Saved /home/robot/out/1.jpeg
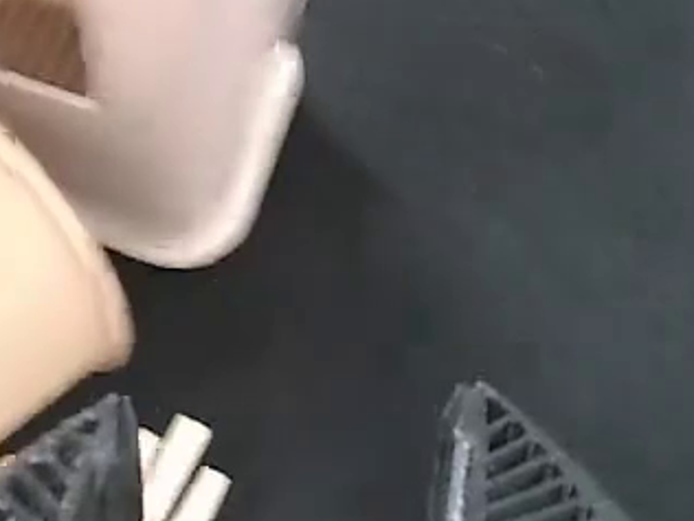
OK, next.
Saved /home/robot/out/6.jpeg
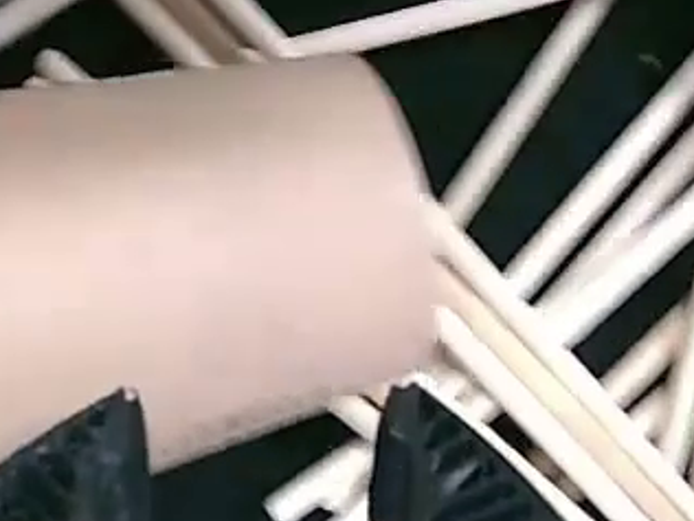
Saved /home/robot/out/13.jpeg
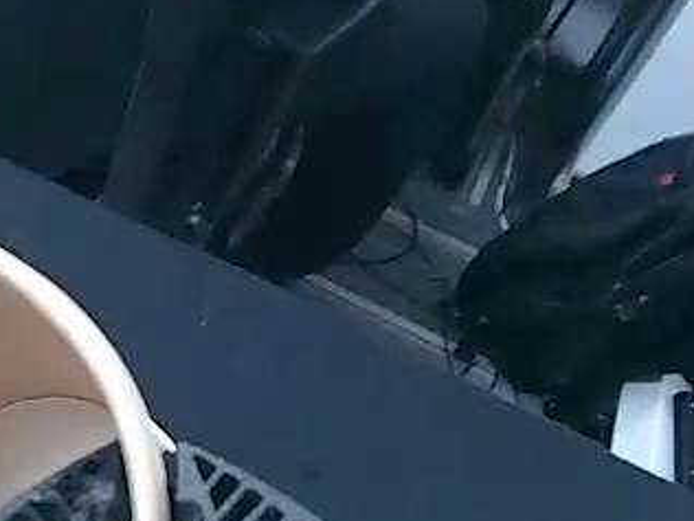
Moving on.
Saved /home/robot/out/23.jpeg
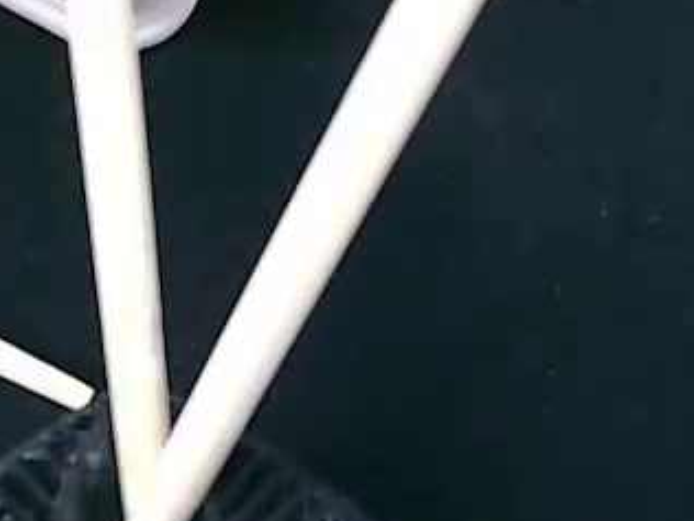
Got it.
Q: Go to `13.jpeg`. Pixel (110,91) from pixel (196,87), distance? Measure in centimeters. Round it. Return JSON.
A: {"estimate_cm": 6}
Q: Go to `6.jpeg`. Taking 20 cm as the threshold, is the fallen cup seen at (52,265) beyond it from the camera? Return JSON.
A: {"estimate": false}
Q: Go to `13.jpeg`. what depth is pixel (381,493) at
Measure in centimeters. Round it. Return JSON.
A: {"estimate_cm": 40}
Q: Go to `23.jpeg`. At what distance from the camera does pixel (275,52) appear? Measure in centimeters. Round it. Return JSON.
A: {"estimate_cm": 20}
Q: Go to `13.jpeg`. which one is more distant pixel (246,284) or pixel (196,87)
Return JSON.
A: {"estimate": "pixel (196,87)"}
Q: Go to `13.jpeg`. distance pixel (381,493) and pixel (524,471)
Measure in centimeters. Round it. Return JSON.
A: {"estimate_cm": 7}
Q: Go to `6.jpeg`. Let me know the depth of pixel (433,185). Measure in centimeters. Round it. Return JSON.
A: {"estimate_cm": 21}
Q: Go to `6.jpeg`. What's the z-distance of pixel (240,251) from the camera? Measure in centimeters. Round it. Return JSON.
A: {"estimate_cm": 13}
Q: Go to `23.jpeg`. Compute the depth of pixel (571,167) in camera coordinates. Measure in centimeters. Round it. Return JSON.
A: {"estimate_cm": 22}
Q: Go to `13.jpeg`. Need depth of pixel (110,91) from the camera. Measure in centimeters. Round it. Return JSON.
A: {"estimate_cm": 67}
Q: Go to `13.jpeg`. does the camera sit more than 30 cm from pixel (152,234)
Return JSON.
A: {"estimate": true}
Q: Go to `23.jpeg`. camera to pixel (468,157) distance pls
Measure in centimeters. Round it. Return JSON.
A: {"estimate_cm": 21}
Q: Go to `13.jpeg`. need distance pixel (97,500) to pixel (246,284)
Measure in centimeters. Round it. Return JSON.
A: {"estimate_cm": 34}
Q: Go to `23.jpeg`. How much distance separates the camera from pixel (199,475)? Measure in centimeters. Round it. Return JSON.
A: {"estimate_cm": 11}
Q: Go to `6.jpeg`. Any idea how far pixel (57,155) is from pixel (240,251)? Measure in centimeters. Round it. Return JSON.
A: {"estimate_cm": 3}
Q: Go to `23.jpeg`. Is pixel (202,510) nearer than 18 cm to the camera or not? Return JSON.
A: {"estimate": true}
